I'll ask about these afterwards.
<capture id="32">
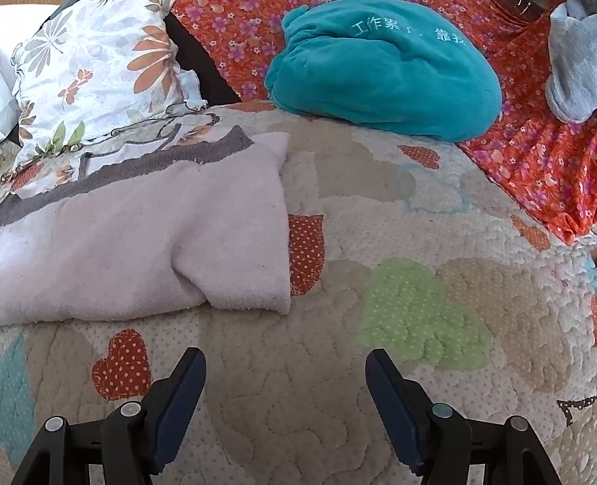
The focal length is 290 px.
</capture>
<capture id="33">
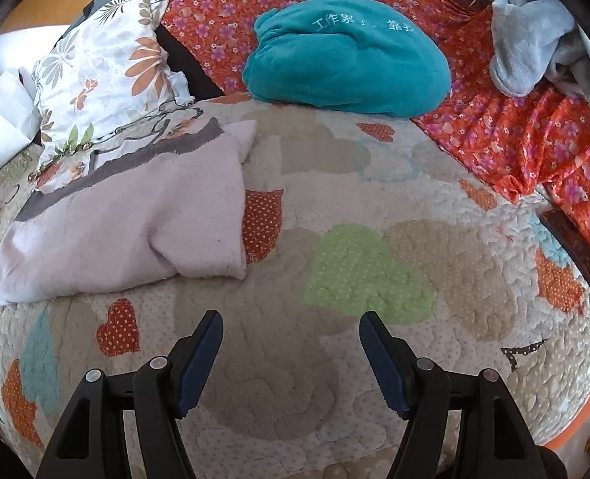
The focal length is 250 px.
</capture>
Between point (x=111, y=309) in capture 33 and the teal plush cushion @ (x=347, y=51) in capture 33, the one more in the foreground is point (x=111, y=309) in capture 33.
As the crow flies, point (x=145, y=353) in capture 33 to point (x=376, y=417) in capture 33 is 6 in.
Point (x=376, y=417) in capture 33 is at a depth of 4 in.
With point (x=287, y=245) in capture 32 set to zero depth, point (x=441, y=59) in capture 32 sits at 5 in.
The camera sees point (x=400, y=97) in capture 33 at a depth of 12 in.
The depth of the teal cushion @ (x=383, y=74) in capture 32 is 13 in.
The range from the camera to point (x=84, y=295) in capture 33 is 6 in.
